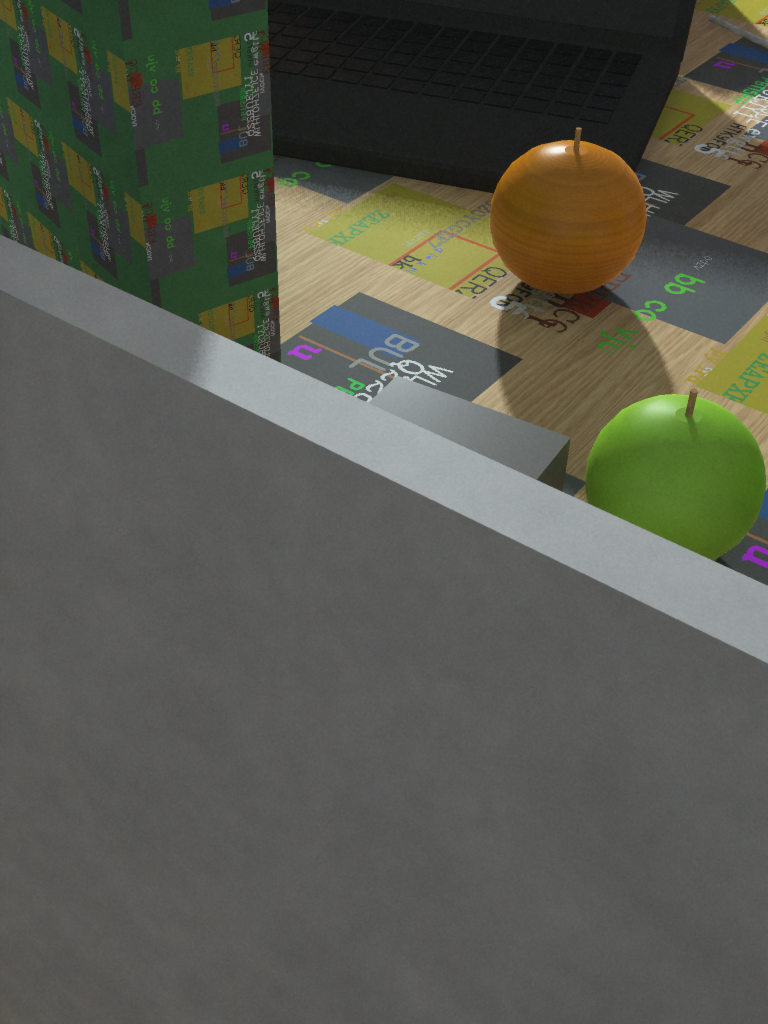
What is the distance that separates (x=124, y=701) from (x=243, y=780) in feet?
0.175

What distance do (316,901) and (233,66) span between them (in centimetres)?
28.2

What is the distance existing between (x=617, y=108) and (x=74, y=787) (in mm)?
492

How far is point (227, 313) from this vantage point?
1.592 feet

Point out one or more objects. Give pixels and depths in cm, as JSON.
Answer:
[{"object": "laptop", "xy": [468, 81], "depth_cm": 75.5}]

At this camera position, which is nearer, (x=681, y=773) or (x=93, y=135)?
(x=681, y=773)

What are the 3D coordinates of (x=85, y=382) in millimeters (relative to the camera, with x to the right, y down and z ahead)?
(-79, -34, 333)

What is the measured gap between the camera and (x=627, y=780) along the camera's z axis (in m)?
0.282

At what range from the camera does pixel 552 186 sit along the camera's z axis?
0.550 metres

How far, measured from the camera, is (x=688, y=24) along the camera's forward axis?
0.794m

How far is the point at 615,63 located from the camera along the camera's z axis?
2.566ft

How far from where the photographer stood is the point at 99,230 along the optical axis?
0.476 meters

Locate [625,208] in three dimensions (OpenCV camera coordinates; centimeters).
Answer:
(10.7, -13.4, 55.5)

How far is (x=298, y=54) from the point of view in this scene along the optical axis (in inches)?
30.79

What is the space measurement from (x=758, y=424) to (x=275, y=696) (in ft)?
0.858

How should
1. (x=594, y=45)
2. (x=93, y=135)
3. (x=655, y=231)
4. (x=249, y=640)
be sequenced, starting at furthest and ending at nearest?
(x=594, y=45)
(x=655, y=231)
(x=93, y=135)
(x=249, y=640)

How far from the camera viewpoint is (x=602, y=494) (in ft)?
1.414

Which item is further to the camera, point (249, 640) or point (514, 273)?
point (514, 273)
